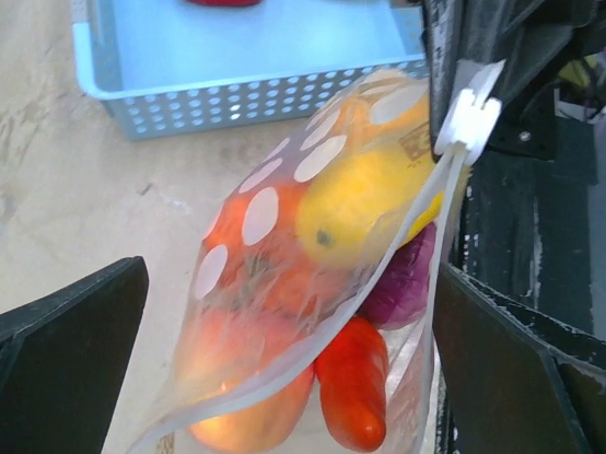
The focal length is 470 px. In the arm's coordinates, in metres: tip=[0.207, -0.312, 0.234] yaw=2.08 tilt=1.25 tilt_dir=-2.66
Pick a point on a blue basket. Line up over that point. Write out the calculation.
Blue basket: pixel (191, 68)
Spot straight below the gripper: (270, 343)
Offset right in the image ≈ -0.079 m
Offset up in the image ≈ 0.234 m
Image right, in the arm's axes = (cos(yaw), sin(yaw)) = (cos(2.08), sin(2.08)) = (-0.487, 0.873)
Image up, in the arm's axes = (-sin(yaw), cos(yaw)) = (-0.873, -0.487)
Move = offset right · image right + offset up · image up = -0.079 · (-0.487, 0.873) + 0.234 · (-0.873, -0.487) = (-0.166, -0.183) m
Goal = tip + move = (0.207, -0.312) + (-0.166, -0.183) = (0.041, -0.495) m
Distance to move = √((-0.166)² + (-0.183)²) = 0.247 m
Lined up already (within 0.02 m)? 0.247 ≥ 0.02, so no
